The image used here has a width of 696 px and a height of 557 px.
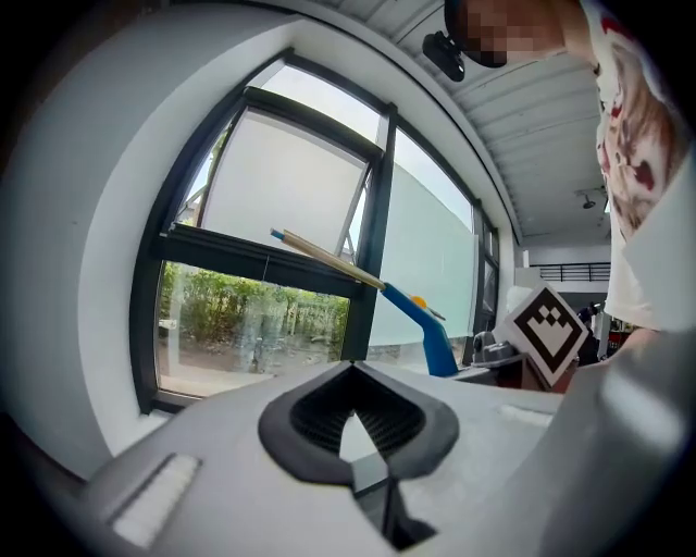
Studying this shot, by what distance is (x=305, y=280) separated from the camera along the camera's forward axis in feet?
2.165

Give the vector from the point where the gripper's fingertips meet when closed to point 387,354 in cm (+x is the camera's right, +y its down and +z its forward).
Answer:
(22.2, 39.9, 83.2)

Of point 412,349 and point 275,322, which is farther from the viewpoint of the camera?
point 412,349

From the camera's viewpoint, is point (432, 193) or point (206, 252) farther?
point (432, 193)

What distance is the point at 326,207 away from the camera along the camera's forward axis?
0.796 metres

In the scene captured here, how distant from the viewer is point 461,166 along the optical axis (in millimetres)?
1353

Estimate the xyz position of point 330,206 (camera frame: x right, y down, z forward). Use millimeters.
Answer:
(-103, -385, 804)

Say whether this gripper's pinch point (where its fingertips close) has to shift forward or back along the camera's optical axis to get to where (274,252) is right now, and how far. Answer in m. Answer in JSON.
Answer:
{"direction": "forward", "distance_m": 0.475}

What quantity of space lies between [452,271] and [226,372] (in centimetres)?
175.2

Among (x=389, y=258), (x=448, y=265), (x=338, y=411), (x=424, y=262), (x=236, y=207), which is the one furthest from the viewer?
(x=448, y=265)

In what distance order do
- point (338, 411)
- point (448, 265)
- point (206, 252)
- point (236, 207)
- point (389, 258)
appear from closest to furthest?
1. point (338, 411)
2. point (206, 252)
3. point (236, 207)
4. point (389, 258)
5. point (448, 265)

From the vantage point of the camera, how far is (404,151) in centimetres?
103.4

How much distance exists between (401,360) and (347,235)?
0.875 m

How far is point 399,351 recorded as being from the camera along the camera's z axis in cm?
100.1

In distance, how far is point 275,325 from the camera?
2.248 ft

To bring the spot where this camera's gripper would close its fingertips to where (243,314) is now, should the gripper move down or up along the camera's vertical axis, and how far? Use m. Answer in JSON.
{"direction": "down", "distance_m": 0.093}

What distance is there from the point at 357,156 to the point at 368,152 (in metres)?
0.067

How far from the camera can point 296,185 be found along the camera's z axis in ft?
2.348

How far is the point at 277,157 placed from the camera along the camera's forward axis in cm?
66.0

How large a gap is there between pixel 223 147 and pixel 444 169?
1.782 meters

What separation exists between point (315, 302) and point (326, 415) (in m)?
0.725

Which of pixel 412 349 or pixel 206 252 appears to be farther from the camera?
pixel 412 349

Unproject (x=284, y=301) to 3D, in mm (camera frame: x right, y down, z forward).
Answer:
(-295, 97, 706)

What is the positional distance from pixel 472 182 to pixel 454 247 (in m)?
0.979

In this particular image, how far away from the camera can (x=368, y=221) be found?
0.808 metres

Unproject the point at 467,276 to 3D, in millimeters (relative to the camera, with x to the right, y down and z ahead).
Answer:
(1260, -38, 1553)

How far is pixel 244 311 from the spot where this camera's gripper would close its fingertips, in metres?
0.687
